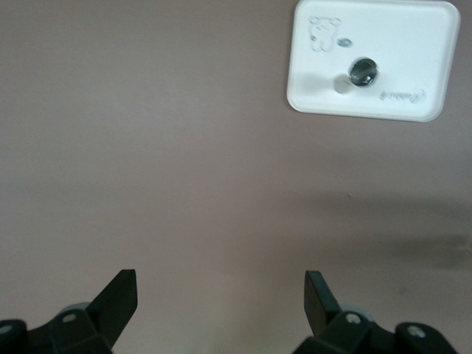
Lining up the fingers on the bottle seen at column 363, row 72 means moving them 8.5 inches to the right and 8.3 inches up.
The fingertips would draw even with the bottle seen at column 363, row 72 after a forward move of 12.7 inches.
